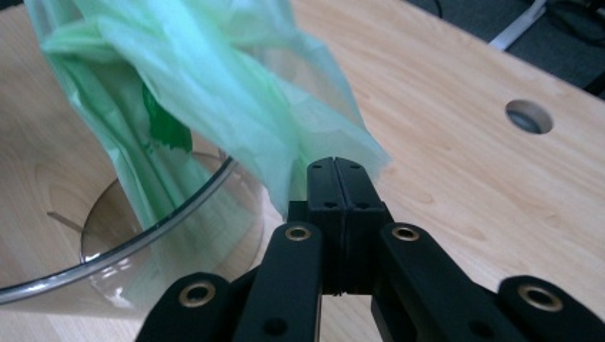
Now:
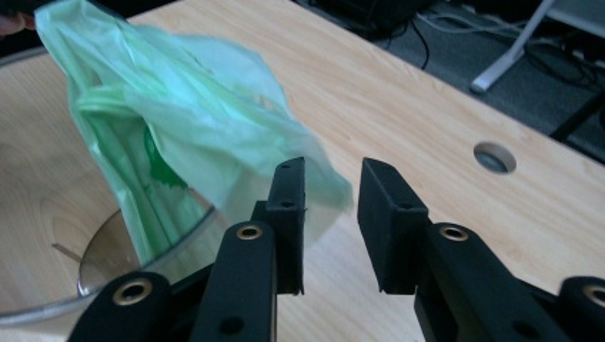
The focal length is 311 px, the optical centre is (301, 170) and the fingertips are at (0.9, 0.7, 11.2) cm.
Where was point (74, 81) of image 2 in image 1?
[45, 15]
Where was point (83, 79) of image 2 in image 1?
[57, 12]
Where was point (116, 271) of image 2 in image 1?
[120, 241]
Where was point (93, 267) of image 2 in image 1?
[95, 237]
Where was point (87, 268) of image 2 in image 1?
[89, 238]
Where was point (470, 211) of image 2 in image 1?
[503, 175]
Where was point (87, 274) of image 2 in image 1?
[90, 244]
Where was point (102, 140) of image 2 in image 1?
[82, 89]
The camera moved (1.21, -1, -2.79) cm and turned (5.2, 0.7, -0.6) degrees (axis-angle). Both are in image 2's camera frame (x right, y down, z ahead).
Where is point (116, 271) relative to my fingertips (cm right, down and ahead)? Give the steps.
In image 1: (120, 241)
Lens distortion: small
Corrected for the turn = (120, 241) rotated by (-5.2, -0.7, 0.6) degrees = (109, 270)
Disparity in x = 109 − 116 = -7 px, too small to triangulate
Depth by eye ≈ 26.1 cm
Right of the camera ≈ -15.7 cm
Down from the camera ≈ 8.6 cm
Offset = (right, down, depth) − fingertips = (-15.7, 8.6, 26.1) − (0.9, 0.7, 11.2) = (-16.6, 7.9, 14.9) cm
Between the fingers? no
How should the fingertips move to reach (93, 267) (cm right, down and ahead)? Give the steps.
In image 1: (95, 237)
Lens distortion: small
Corrected for the turn = (95, 237) rotated by (-5.2, -0.7, 0.6) degrees = (84, 266)
Disparity in x = 84 − 93 = -9 px, too small to triangulate
Depth by eye ≈ 26.3 cm
Right of the camera ≈ -17.8 cm
Down from the camera ≈ 8.3 cm
Offset = (right, down, depth) − fingertips = (-17.8, 8.3, 26.3) − (0.9, 0.7, 11.2) = (-18.7, 7.6, 15.1) cm
Between the fingers? no
